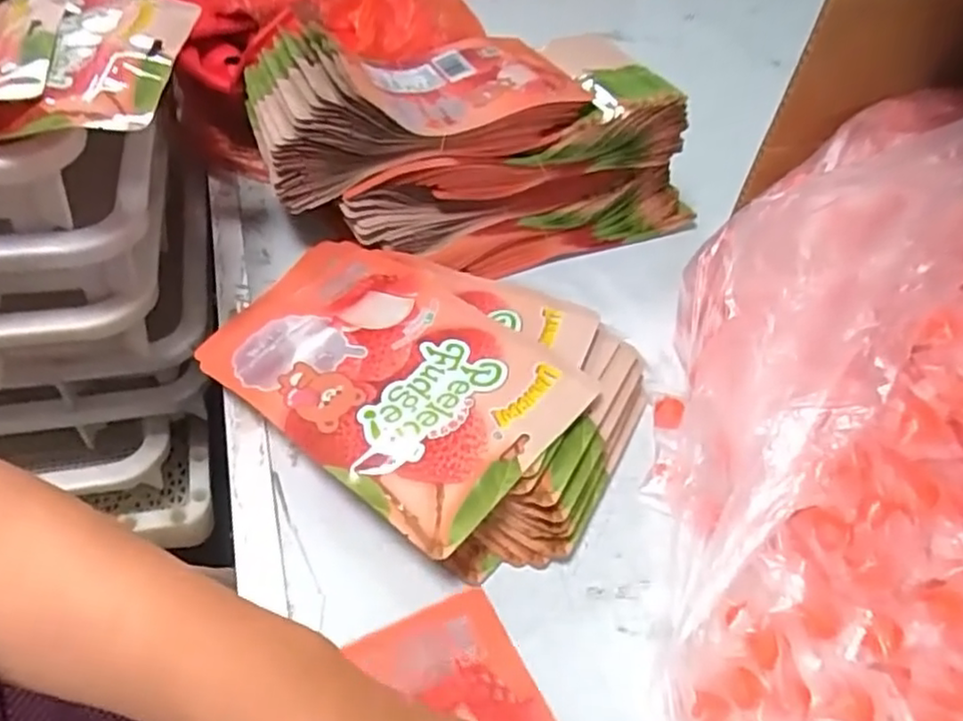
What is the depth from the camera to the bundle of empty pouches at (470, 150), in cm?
58.3
